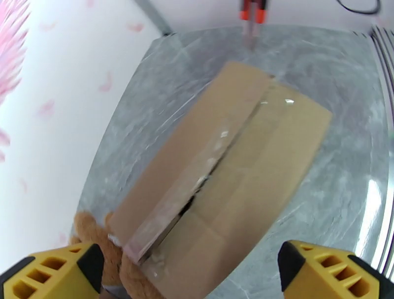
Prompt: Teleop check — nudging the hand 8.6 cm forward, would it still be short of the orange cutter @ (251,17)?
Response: Yes

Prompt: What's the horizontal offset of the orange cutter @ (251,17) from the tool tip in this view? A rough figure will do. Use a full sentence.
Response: In the left-right direction, the orange cutter @ (251,17) is displaced from the claw by 7 cm to the right.

